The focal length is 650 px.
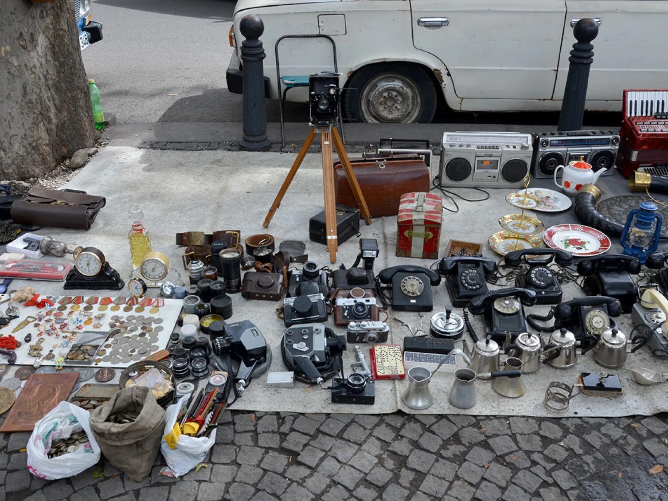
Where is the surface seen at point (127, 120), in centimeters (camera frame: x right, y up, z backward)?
(-261, 164, -823)

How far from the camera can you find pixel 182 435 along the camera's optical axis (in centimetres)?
343

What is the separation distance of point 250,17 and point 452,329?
4.00 m

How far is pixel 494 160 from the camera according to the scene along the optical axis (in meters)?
6.29

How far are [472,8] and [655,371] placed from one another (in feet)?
14.3

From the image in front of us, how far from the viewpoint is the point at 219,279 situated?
193 inches

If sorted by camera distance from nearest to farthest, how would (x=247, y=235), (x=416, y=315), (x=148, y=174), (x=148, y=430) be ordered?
(x=148, y=430)
(x=416, y=315)
(x=247, y=235)
(x=148, y=174)

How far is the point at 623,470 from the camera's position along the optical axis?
350 centimetres

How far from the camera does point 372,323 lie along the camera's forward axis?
14.3 ft

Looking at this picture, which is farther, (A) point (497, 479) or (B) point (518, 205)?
(B) point (518, 205)

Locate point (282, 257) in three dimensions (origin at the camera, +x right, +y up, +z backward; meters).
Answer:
(-0.40, -0.05, -5.03)

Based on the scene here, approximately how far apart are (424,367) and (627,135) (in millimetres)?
4028

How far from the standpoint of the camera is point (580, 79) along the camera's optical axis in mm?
6730

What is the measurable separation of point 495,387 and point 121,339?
8.07 ft

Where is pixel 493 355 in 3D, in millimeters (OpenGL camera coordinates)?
(974, -642, -3959)

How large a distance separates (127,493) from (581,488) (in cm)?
237

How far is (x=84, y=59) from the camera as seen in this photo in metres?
10.4

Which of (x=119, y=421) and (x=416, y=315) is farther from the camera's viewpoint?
(x=416, y=315)

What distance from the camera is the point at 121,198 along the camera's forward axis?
6249 millimetres

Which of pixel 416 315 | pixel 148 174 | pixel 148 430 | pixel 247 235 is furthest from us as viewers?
pixel 148 174

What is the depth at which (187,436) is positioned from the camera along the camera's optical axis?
3.43 m

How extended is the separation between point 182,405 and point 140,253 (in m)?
1.86

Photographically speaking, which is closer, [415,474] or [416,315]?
[415,474]
